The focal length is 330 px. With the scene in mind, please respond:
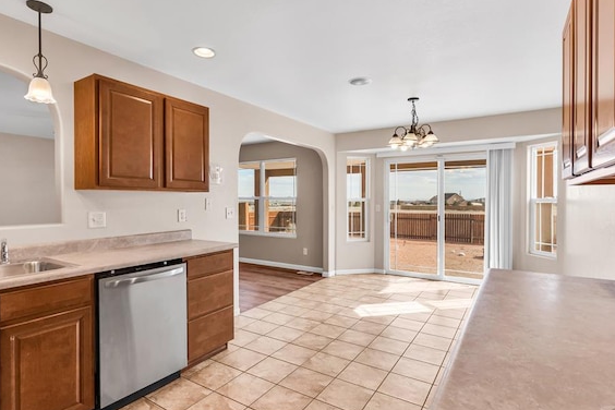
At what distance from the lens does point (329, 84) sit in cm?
339

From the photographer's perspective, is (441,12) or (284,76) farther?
(284,76)

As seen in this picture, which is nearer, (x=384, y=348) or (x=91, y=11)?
(x=91, y=11)

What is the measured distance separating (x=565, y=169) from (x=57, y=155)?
3079mm

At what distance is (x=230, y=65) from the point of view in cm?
289

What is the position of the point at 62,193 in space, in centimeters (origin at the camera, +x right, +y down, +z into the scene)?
(-175, -8, 232)

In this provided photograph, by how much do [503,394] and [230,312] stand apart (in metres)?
2.45

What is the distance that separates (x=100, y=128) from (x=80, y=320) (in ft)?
4.10

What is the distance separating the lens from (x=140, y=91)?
2476 mm

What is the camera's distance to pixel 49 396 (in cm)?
174

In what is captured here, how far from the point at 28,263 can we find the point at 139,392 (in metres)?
1.09

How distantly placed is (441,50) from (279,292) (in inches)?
141

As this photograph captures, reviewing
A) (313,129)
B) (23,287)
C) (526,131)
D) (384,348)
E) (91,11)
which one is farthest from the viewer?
(313,129)

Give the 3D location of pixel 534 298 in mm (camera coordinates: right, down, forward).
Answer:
(1012, 416, 1543)

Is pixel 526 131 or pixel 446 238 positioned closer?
pixel 526 131

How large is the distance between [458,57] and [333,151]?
3.18 meters

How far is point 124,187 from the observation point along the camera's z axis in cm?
239

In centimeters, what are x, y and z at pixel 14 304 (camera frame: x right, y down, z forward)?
(-144, 49, 160)

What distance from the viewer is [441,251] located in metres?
5.52

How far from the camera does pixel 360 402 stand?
2.24 m

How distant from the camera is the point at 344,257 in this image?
5912 millimetres

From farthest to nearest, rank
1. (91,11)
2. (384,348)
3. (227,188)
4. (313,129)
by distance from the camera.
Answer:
1. (313,129)
2. (227,188)
3. (384,348)
4. (91,11)

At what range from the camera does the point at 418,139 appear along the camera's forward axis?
367 centimetres
